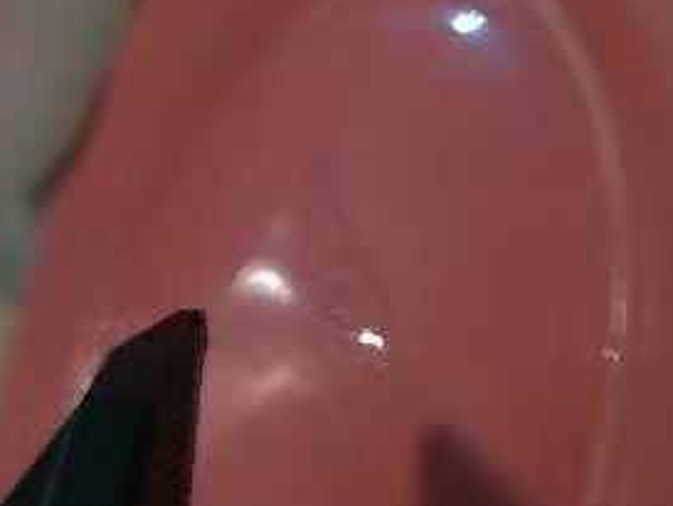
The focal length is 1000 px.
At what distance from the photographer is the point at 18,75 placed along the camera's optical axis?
23.7cm

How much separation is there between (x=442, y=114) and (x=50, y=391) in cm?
11.6

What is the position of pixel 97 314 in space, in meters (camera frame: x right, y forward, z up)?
(-0.051, 0.214, -0.013)

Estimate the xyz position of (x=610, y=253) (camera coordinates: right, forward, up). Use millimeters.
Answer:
(29, 108, 0)

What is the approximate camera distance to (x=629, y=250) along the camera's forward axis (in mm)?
105

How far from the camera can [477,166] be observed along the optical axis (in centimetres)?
13.1

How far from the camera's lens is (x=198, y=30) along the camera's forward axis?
0.668 ft

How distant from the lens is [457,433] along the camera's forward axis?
12.1cm

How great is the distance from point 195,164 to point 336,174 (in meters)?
0.05

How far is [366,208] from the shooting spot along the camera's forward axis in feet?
0.50

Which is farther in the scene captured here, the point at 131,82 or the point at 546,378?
the point at 131,82

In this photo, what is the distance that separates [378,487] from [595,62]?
0.195 feet

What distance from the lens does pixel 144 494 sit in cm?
7.9

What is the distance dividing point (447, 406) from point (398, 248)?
27mm

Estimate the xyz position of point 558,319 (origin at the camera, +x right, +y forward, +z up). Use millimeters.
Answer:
(25, 112, -7)

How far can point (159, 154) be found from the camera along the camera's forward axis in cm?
21.4

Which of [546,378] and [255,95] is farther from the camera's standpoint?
[255,95]

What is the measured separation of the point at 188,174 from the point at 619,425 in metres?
0.13

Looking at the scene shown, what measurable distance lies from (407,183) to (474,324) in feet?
0.09

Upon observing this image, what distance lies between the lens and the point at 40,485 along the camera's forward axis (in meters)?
0.08

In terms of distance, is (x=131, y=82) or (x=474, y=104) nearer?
(x=474, y=104)
